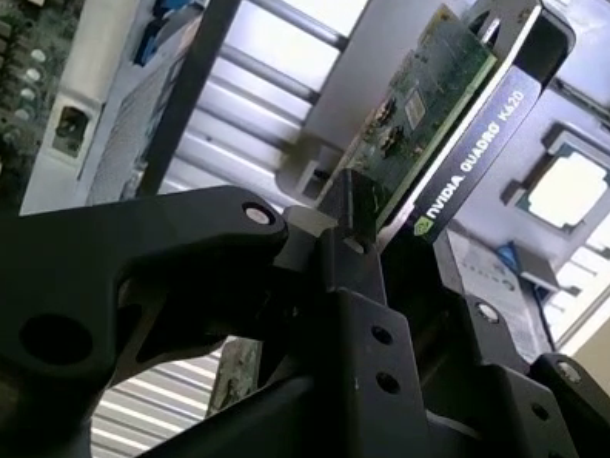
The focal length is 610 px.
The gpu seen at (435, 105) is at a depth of 0.13 m.
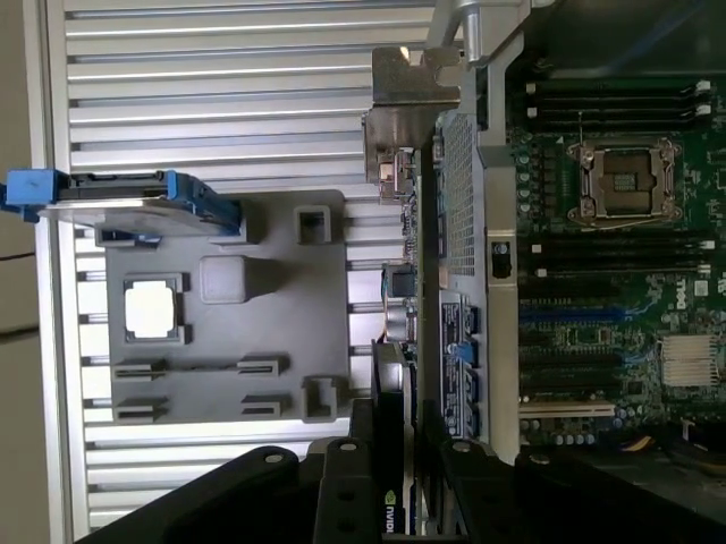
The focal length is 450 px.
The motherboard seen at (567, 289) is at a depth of 0.39 m.
